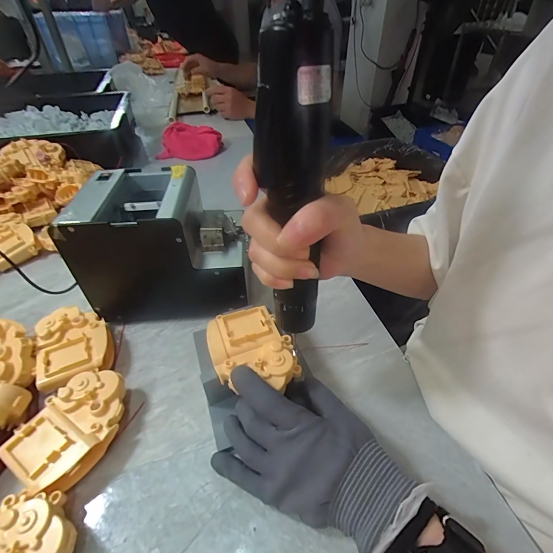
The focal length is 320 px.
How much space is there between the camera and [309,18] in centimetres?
15.8

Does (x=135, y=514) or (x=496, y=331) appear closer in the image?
(x=496, y=331)

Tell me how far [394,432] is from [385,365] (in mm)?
72

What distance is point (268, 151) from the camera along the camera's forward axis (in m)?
0.18

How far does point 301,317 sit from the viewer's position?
24.6 centimetres

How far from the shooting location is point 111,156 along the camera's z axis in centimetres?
77.9

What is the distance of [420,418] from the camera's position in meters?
0.30

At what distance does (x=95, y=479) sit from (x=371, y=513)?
226 mm

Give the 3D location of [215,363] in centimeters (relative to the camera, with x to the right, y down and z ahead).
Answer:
(-5.6, 8.0, 28.8)

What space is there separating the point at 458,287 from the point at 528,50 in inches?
6.87

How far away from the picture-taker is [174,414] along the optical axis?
0.31 m

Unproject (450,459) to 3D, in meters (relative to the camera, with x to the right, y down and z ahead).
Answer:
(0.150, 0.158, 0.274)

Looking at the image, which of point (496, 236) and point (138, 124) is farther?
point (138, 124)

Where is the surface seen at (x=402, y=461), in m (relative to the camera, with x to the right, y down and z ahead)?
(0.109, 0.160, 0.274)

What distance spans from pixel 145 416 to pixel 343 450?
19.5cm

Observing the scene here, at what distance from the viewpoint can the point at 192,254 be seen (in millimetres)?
365

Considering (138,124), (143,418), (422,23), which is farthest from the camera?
(422,23)

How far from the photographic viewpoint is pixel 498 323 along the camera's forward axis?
226mm

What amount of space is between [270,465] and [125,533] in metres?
0.12

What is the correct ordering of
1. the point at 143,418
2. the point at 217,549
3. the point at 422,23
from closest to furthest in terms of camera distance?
the point at 217,549
the point at 143,418
the point at 422,23

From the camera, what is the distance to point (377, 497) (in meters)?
0.21

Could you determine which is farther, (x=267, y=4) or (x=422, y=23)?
(x=422, y=23)

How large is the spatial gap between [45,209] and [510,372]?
686 mm
